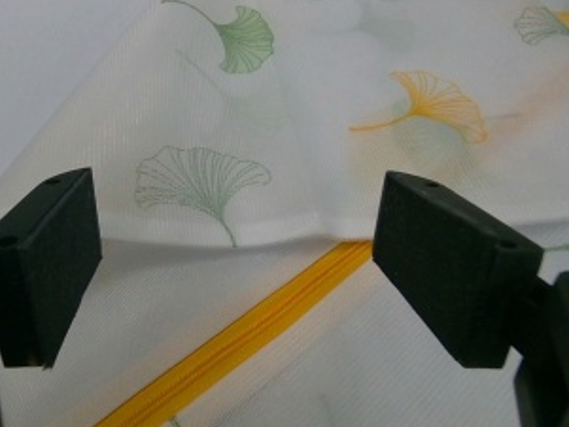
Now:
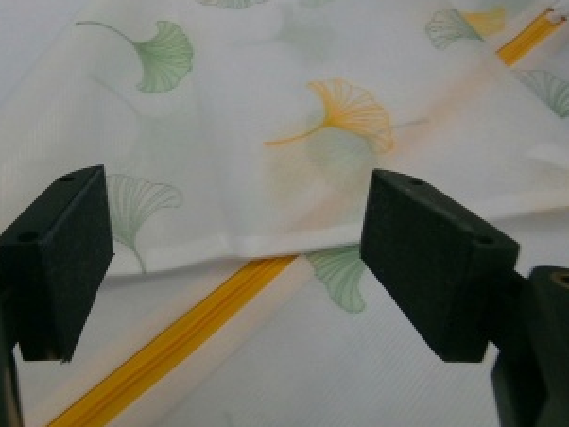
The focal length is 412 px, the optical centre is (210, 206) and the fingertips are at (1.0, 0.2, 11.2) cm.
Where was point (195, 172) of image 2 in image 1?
[282, 152]
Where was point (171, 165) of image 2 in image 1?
[257, 143]
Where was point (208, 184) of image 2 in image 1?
[296, 163]
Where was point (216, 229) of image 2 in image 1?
[305, 208]
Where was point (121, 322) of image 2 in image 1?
[212, 294]
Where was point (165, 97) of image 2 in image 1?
[248, 78]
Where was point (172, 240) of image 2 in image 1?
[262, 216]
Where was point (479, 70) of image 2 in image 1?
out of view
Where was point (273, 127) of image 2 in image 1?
[358, 113]
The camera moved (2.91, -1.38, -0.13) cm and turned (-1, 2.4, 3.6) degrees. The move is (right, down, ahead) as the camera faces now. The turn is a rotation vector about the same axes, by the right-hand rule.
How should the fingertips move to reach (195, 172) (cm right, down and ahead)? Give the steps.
Match in image 1: (282, 152)
Lens distortion: small
Corrected for the turn = (282, 152) rotated by (1, -2.4, -3.6) degrees = (261, 141)
Disparity in x = 261 - 195 = 66 px
Pixels from centre = 261 - 210 = 51 px
Depth = (focal length × move right - pixels from centre × move ahead) / disparity = (412 × 2.91 - 51 × (-0.13)) / 66 = (1198.92 - (-6.63)) / 66 = 1205.55 / 66 = 18.3 cm
Right of the camera = (x - centre x) × depth / focal length = (195 - 210) × 18.3 / 412 = -0.7 cm
Down from the camera = (y - centre y) × depth / focal length = (172 - 206) × 18.3 / 412 = -1.5 cm
Offset = (right, down, depth) - fingertips = (-0.7, -1.5, 18.3) - (1.0, 0.2, 11.2) = (-1.7, -1.7, 7.1) cm
Between the fingers? no
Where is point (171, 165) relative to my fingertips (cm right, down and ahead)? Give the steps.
Match in image 1: (257, 143)
Lens distortion: small
Corrected for the turn = (257, 143) rotated by (1, -2.4, -3.6) degrees = (235, 134)
Disparity in x = 235 - 171 = 64 px
Pixels from centre = 235 - 210 = 25 px
Depth = (focal length × move right - pixels from centre × move ahead) / disparity = (412 × 2.91 - 25 × (-0.13)) / 64 = (1198.92 - (-3.25)) / 64 = 1202.17 / 64 = 18.8 cm
Right of the camera = (x - centre x) × depth / focal length = (171 - 210) × 18.8 / 412 = -1.8 cm
Down from the camera = (y - centre y) × depth / focal length = (165 - 206) × 18.8 / 412 = -1.9 cm
Offset = (right, down, depth) - fingertips = (-1.8, -1.9, 18.8) - (1.0, 0.2, 11.2) = (-2.8, -2.1, 7.6) cm
Between the fingers? no
